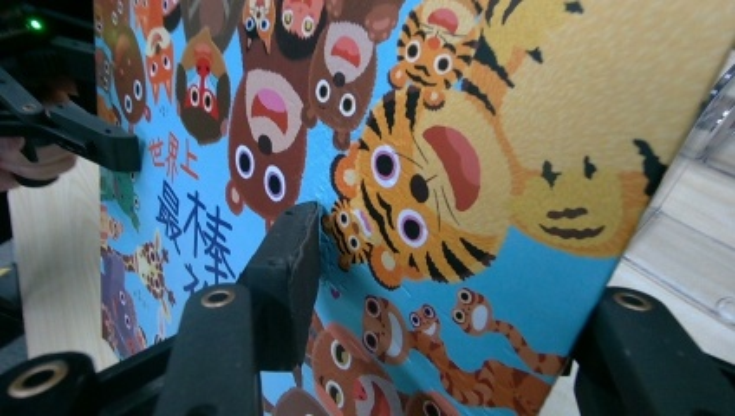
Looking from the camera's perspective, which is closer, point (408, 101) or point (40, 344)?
point (408, 101)

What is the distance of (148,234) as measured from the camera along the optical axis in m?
0.199

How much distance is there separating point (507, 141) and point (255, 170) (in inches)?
3.70

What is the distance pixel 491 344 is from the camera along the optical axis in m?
0.075

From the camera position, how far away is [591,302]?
6.3 centimetres

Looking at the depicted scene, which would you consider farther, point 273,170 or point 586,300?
point 273,170

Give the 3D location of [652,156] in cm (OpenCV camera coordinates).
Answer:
(4.2, -0.8, 5.5)

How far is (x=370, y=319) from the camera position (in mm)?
94

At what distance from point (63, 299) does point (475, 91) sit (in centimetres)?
39.5

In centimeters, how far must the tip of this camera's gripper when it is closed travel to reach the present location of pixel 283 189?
3.7

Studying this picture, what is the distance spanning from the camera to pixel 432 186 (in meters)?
0.078

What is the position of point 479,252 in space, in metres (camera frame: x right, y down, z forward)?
(0.022, 0.009, 0.074)

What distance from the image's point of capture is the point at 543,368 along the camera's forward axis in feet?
0.227

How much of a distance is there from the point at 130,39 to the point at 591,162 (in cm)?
20.8

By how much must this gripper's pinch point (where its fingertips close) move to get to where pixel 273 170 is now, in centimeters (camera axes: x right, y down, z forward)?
(-4.0, -1.9, 1.2)

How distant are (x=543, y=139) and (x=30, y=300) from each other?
43.4 centimetres

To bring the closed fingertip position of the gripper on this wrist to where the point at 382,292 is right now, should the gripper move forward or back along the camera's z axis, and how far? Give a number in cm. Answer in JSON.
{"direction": "back", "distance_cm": 2.2}

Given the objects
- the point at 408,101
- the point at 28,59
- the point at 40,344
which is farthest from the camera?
the point at 40,344

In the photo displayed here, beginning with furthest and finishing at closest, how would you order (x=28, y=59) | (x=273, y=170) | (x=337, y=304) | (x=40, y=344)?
(x=40, y=344) → (x=28, y=59) → (x=273, y=170) → (x=337, y=304)

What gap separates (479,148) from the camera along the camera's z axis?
7.1 centimetres

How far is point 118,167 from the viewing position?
0.604ft

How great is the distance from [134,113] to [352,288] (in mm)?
163

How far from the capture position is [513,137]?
0.220 feet

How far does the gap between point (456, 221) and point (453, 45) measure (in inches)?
1.34

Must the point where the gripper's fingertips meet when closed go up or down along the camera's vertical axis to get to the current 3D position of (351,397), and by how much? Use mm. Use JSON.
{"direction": "down", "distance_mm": 45}

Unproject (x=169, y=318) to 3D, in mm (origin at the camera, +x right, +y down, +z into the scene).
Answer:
(-104, 58, 197)

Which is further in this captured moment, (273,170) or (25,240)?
(25,240)
